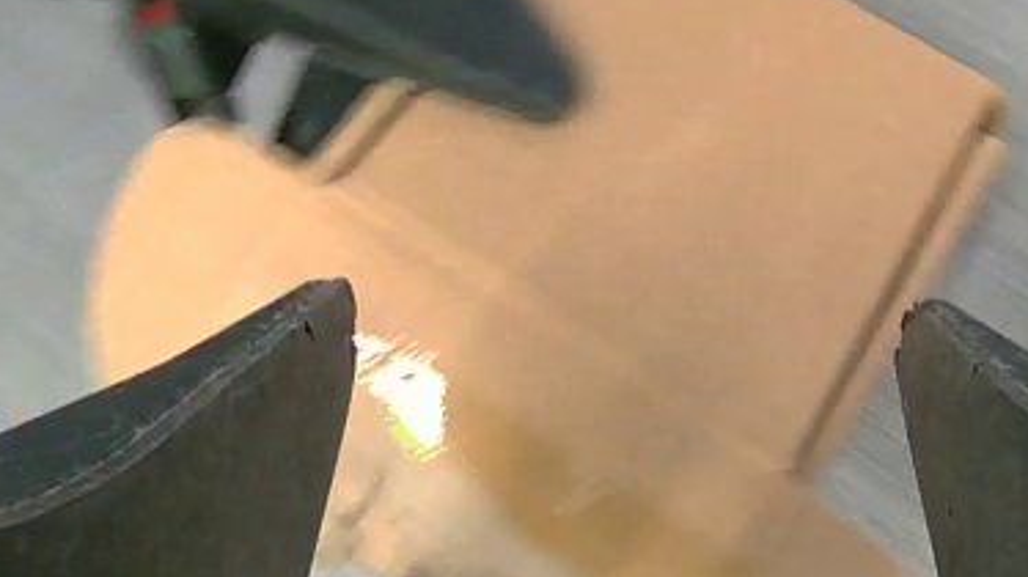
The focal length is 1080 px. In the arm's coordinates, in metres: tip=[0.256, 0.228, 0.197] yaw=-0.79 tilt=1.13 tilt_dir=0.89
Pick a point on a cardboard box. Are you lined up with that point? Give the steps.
Cardboard box: pixel (628, 309)
Spot straight below the gripper: (688, 352)
Gap right in the picture ≈ -0.011 m
Gap up in the picture ≈ 0.008 m
Picture right, in the arm's axes = (cos(yaw), sin(yaw)) = (cos(-0.79), sin(-0.79)) = (0.704, -0.710)
Picture up, in the arm's axes = (-sin(yaw), cos(yaw)) = (0.710, 0.704)
Move = gap right × picture right + gap up × picture up = -0.011 × (0.704, -0.710) + 0.008 × (0.710, 0.704) = (-0.002, 0.013) m
New position = tip + move = (0.256, 0.228) + (-0.002, 0.013) = (0.254, 0.241) m
Length of the move = √((-0.002)² + 0.013²) = 0.013 m
Lined up (within 0.02 m)? 0.013 < 0.02, so yes
